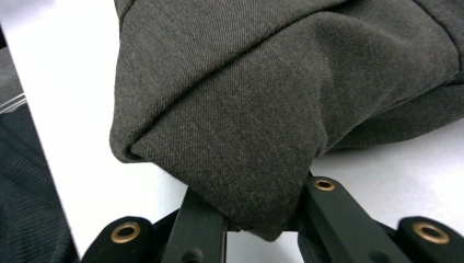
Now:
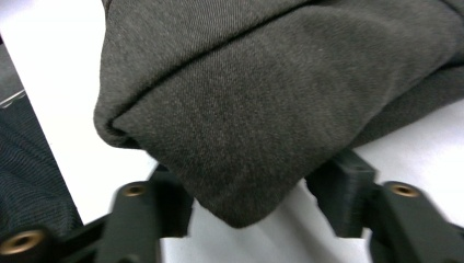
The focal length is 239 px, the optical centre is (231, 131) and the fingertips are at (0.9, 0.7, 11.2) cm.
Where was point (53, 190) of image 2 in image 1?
[52, 199]
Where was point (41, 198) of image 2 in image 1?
[40, 208]
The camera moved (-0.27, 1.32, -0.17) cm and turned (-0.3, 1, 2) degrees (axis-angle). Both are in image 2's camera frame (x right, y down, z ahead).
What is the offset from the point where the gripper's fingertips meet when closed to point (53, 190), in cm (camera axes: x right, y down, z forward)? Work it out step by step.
Match in image 1: (52, 199)
Lens distortion: small
With the camera's turn undone = (52, 199) rotated by (0.3, -1, -2) degrees = (48, 205)
Parallax in y = 205 - 190 = 15 px
Pixels from centre = 205 - 131 = 74 px
Depth = (focal length × move down - pixels from centre × move ahead) / parallax = (239 × 1.32 - 74 × (-0.17)) / 15 = (315.48 - (-12.58)) / 15 = 328.06 / 15 = 21.9 cm
Right of the camera ≈ -16.6 cm
Down from the camera ≈ 5.5 cm
From the fingertips = (right, down, depth) - fingertips = (-16.6, 5.5, 21.9) - (0.9, 0.7, 11.2) = (-17.5, 4.8, 10.7) cm
Between the fingers? no
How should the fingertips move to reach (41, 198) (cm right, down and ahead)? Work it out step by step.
Match in image 1: (40, 208)
Lens distortion: small
With the camera's turn undone = (40, 208) rotated by (0.3, -1, -2) degrees = (36, 214)
Parallax in y = 214 - 198 = 16 px
Pixels from centre = 214 - 131 = 83 px
Depth = (focal length × move down - pixels from centre × move ahead) / parallax = (239 × 1.32 - 83 × (-0.17)) / 16 = (315.48 - (-14.11)) / 16 = 329.59 / 16 = 20.6 cm
Right of the camera ≈ -16.6 cm
Down from the camera ≈ 5.9 cm
From the fingertips = (right, down, depth) - fingertips = (-16.6, 5.9, 20.6) - (0.9, 0.7, 11.2) = (-17.5, 5.2, 9.4) cm
Between the fingers? no
